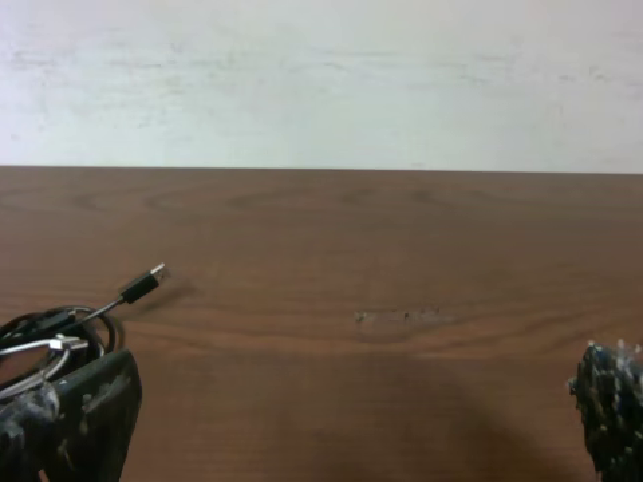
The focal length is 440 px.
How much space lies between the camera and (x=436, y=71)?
53.0cm

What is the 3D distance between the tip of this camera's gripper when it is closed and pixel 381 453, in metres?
0.187

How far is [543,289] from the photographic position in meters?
0.374

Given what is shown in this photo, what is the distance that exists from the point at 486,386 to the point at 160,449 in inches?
8.38

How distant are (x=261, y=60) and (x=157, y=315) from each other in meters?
0.339

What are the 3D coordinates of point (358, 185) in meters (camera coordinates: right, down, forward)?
(0.049, -0.072, 0.564)

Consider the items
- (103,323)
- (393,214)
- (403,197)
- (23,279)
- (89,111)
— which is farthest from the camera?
(89,111)

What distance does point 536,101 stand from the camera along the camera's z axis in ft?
1.763

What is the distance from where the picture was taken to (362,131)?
22.76 inches

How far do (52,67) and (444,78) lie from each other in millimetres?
495

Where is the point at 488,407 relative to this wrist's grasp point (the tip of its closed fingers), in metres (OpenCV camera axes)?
(0.103, 0.074, 0.182)

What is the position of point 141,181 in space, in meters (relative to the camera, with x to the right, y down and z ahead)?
(-0.238, -0.079, 0.592)

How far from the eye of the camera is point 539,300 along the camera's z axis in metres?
0.362

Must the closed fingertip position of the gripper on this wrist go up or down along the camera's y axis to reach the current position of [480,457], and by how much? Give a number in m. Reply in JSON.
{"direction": "down", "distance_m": 0.092}

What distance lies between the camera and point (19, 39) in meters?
0.555

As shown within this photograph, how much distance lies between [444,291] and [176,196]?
35.1 centimetres

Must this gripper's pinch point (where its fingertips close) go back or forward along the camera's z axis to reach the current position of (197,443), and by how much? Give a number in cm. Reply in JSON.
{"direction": "forward", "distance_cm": 17.3}

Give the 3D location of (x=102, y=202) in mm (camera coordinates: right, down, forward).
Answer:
(-264, -46, 543)

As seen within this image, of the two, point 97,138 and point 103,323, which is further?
point 97,138

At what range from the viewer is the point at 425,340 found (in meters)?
0.329

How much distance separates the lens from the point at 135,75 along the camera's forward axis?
565 mm

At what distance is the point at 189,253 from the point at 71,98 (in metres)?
0.314

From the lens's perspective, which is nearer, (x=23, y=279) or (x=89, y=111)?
(x=23, y=279)

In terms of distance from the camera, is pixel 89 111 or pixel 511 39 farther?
pixel 89 111

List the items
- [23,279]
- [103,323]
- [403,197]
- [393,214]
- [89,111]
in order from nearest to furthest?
1. [103,323]
2. [23,279]
3. [393,214]
4. [403,197]
5. [89,111]

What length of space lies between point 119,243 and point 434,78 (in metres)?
0.413

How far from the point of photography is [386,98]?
55.3cm
